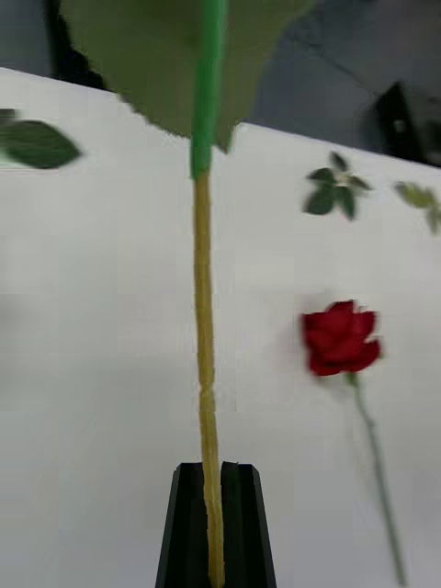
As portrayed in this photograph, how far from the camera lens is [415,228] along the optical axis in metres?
0.627

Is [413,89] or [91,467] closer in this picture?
[91,467]

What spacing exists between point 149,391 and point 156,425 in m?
0.030

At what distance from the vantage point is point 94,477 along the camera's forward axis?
0.286 meters

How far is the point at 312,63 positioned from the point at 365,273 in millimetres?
2169

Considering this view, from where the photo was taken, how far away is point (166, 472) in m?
0.312

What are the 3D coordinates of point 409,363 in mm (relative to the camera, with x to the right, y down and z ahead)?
(268, 97, 503)

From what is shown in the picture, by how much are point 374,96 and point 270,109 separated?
1.001 meters

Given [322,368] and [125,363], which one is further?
[322,368]

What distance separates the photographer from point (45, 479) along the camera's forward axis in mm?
271

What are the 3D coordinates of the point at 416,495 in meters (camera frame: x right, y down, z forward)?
(0.240, 0.244, 0.431)

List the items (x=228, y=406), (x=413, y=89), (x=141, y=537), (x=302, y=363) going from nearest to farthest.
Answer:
(x=141, y=537)
(x=228, y=406)
(x=302, y=363)
(x=413, y=89)

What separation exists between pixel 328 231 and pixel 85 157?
332 millimetres

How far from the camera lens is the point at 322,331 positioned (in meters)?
0.394

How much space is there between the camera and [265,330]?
40.9 centimetres

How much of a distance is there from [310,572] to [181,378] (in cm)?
22.3

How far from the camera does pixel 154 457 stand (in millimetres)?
311

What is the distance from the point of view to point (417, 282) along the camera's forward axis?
577 millimetres

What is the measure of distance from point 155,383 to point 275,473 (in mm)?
152

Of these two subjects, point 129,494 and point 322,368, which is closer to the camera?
point 129,494

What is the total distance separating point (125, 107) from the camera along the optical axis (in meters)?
0.420

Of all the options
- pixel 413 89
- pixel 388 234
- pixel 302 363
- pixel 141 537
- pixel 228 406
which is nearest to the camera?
pixel 141 537

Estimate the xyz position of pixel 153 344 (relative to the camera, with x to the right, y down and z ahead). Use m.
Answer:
(-0.062, 0.049, 0.344)
